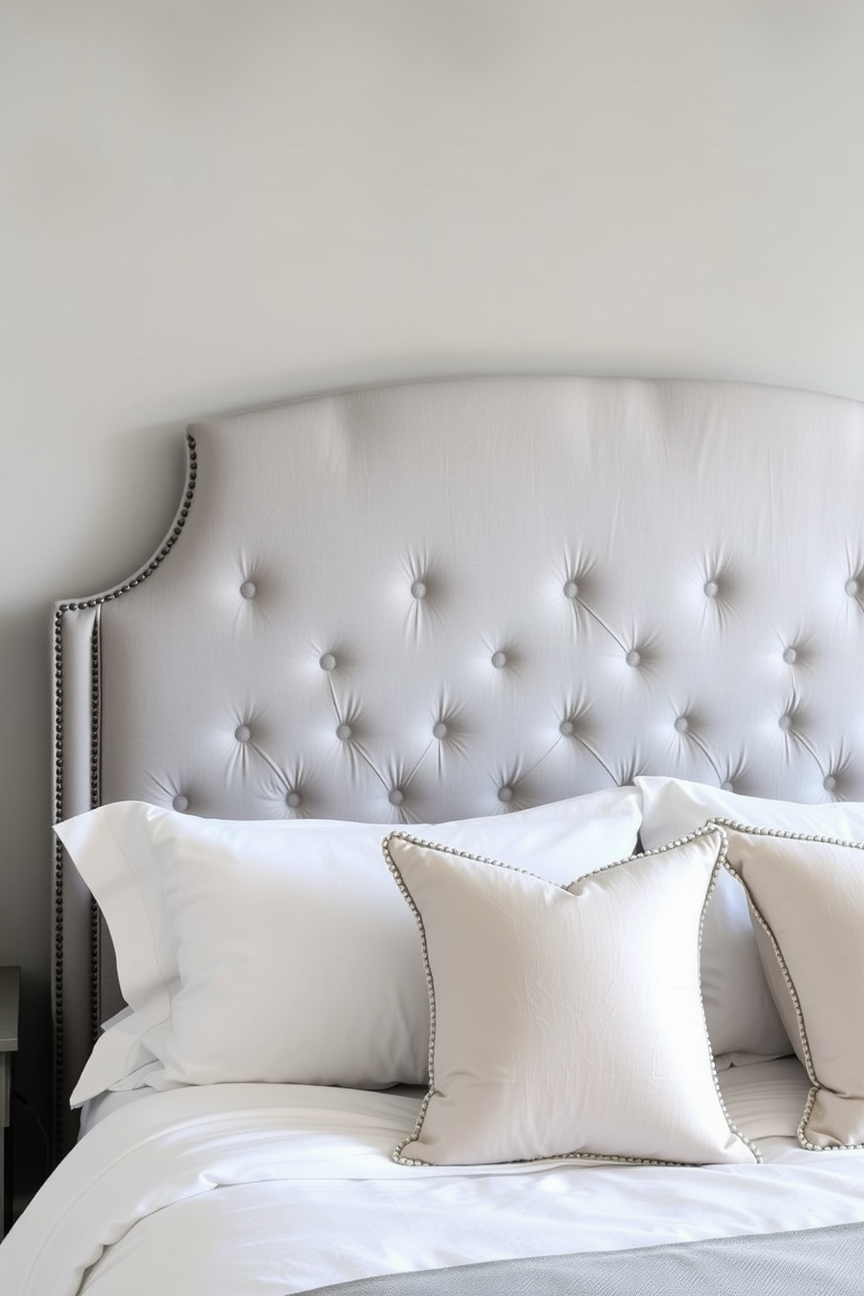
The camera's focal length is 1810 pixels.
1. distance from camera to the cream throw pillow near <566, 1009>?
A. 9.4 m B. 5.8 m C. 3.6 m D. 2.2 m
D
2. distance from camera to the pillow sham near <284, 937>?
A. 14.1 m B. 7.8 m C. 2.4 m D. 4.3 m
C
3. distance from camera to the spot at <67, 757>?
A. 6.7 m B. 4.2 m C. 2.7 m D. 10.6 m
C
4. distance from camera to the spot at <449, 312>?
A. 2.8 m B. 4.5 m
A
5. distance from camera to the spot at <832, 333>?
A. 3.0 m B. 6.3 m C. 0.7 m D. 1.4 m
A
6. distance from camera to the spot at <817, 161>?
A. 12.6 m B. 6.1 m C. 3.0 m D. 25.9 m
C
7. How distant is the cream throw pillow near <566, 1009> from the pillow sham near <284, 937>?
A. 0.8 m B. 0.4 m C. 0.2 m D. 0.1 m
B
8. Length of the straight line joining the spot at <817, 161> and the spot at <67, 757>?
A. 1.5 m B. 4.2 m C. 0.9 m D. 2.5 m
A
